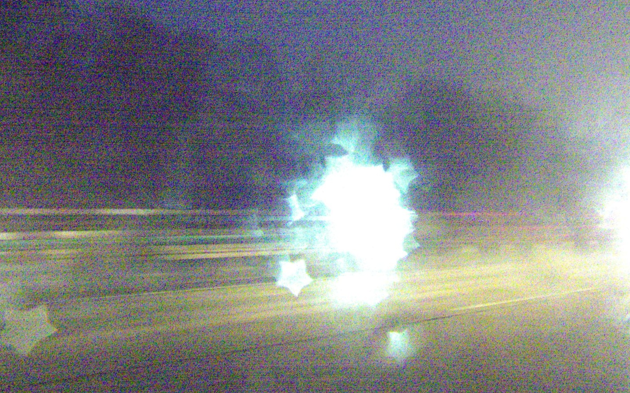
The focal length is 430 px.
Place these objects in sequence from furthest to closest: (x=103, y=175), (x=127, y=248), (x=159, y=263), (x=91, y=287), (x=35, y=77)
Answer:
(x=103, y=175) → (x=159, y=263) → (x=127, y=248) → (x=91, y=287) → (x=35, y=77)

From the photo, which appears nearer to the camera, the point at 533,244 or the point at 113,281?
the point at 113,281

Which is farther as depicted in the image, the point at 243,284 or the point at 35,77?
the point at 243,284

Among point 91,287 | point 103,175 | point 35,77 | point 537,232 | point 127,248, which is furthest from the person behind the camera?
point 103,175

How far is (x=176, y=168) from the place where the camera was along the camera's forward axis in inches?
1035

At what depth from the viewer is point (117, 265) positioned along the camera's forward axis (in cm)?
921

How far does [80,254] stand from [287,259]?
4.62 m

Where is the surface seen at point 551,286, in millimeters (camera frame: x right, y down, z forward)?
(4709, 1720, 8220)

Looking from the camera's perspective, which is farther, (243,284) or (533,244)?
(533,244)

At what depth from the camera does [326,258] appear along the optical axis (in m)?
11.4

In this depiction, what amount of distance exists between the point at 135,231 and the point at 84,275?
1.24m

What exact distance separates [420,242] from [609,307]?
260 inches

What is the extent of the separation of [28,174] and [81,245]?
2536 centimetres

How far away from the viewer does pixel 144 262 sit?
9.12 m

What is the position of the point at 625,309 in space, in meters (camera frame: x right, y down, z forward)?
(4.77, 1.68, 6.26)

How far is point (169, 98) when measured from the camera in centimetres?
121

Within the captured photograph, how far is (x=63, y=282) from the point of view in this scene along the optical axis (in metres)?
8.16

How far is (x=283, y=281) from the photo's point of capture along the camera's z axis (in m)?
8.67

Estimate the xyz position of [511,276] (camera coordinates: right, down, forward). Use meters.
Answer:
(4.43, 1.74, 9.35)

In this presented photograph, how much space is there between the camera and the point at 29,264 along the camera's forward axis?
8144mm

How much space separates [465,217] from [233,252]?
1076 centimetres

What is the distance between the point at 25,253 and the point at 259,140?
100ft

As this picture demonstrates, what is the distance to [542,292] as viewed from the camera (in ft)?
24.5
